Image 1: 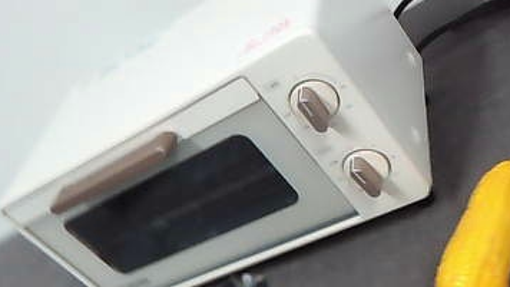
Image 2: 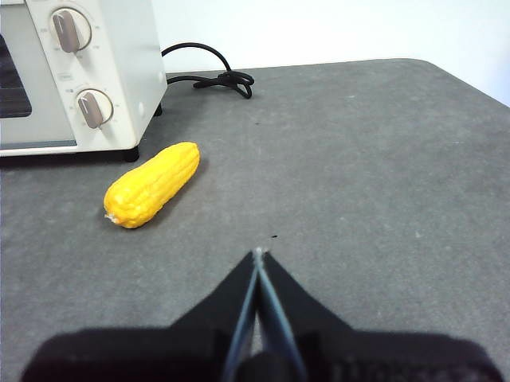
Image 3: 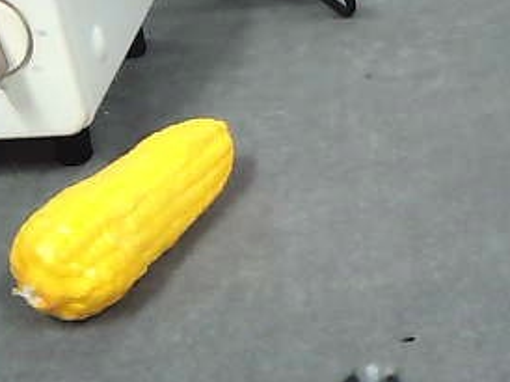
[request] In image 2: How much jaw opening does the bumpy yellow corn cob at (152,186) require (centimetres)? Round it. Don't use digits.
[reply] Four centimetres.
